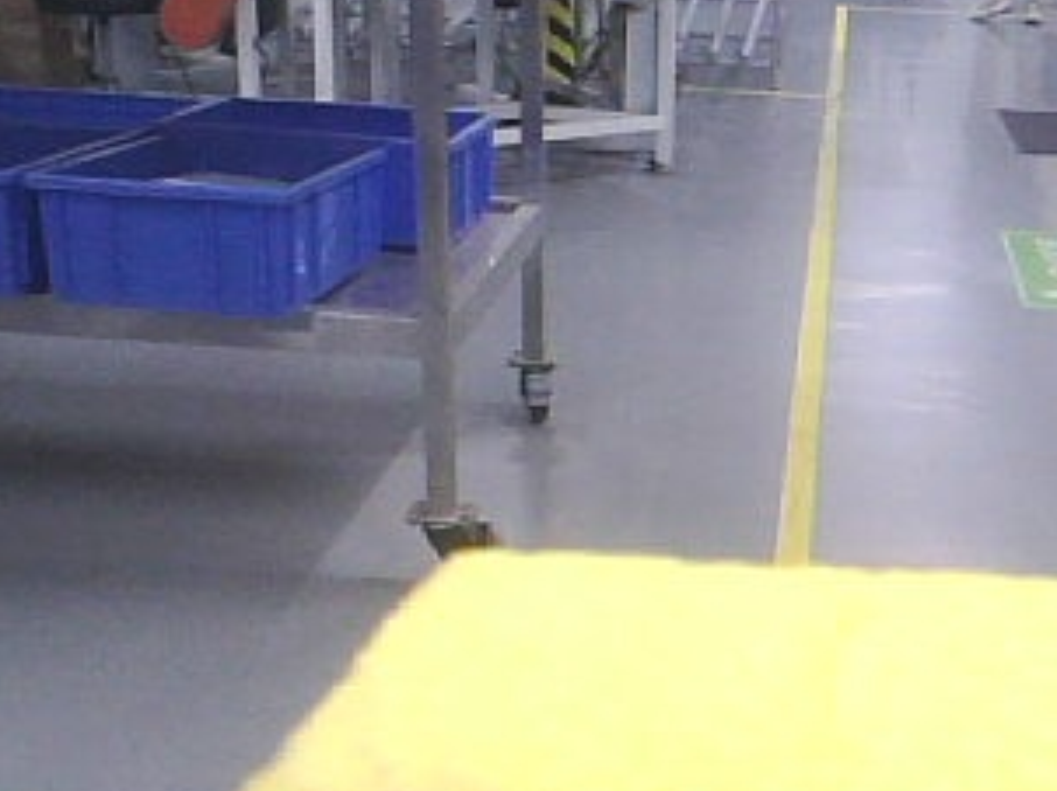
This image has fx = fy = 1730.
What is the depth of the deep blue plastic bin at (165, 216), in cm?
234.1
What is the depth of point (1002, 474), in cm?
294.7
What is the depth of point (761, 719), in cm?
8.2
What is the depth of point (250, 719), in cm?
207.8
